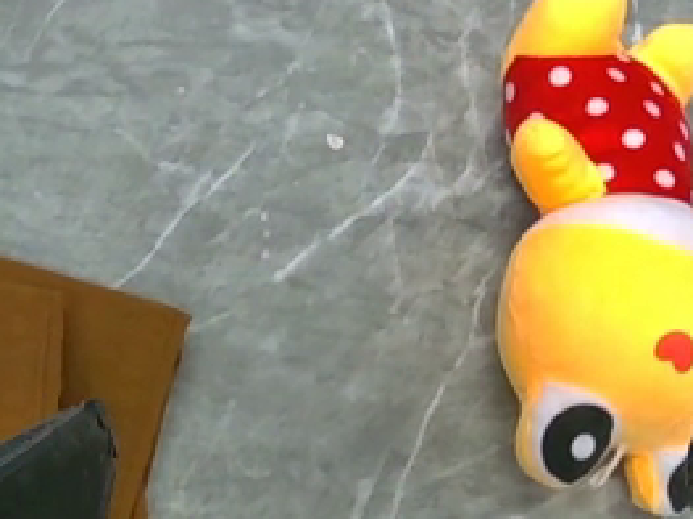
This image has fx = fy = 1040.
Let me know the depth of the tabletop seen at [312, 177]. (Unit: cm) Digits only.
Answer:
42.5
Let me know the depth of the surface at [393, 54]. (Unit: cm) Digits only.
Answer:
45.5
Let me know the depth of the surface at [77, 491]. (Unit: cm) Digits only.
Answer:
13.9
Let me know the depth of the surface at [314, 414]. (Unit: cm) Digits only.
Answer:
39.3
Let me know the depth of the surface at [620, 146]. (Unit: cm) Digits only.
Answer:
38.8
Let me know the depth of the surface at [317, 401]. (Unit: cm) Digits only.
Answer:
39.5
Of the two, the surface at [22, 22] and the surface at [83, 509], which one is farther back?
Answer:
surface at [22, 22]
